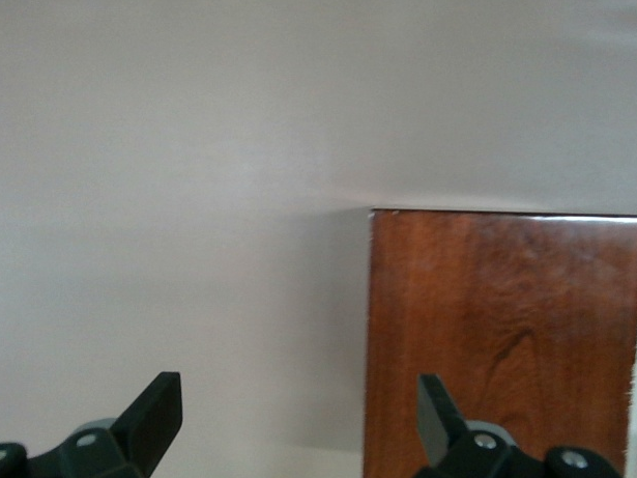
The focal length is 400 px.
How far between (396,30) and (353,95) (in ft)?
0.36

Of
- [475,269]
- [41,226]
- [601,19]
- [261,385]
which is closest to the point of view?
[475,269]

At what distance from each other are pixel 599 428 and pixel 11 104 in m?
0.97

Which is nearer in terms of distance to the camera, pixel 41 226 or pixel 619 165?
pixel 619 165

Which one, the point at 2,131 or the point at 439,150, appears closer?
the point at 439,150

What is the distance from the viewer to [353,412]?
0.65 m

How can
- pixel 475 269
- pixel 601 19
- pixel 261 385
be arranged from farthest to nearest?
pixel 261 385, pixel 601 19, pixel 475 269

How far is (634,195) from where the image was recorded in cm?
54.7

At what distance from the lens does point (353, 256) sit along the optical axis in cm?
62.6

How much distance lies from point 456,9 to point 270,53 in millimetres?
277

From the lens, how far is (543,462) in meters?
0.10

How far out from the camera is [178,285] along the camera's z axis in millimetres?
686

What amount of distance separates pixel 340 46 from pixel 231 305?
1.452ft

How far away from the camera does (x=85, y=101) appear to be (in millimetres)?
684

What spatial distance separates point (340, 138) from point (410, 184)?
0.13 m

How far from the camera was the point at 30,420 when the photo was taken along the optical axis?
2.519 feet

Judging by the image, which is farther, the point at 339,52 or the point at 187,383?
the point at 187,383

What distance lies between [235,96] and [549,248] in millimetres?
495

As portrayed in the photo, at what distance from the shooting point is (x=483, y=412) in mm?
403

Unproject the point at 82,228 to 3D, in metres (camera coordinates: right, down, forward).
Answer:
(-0.416, -0.018, 0.709)

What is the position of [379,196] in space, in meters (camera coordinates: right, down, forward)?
(0.093, -0.064, 0.610)

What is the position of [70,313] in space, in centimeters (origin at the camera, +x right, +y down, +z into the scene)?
(-45.1, 13.6, 73.0)

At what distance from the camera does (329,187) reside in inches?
24.52
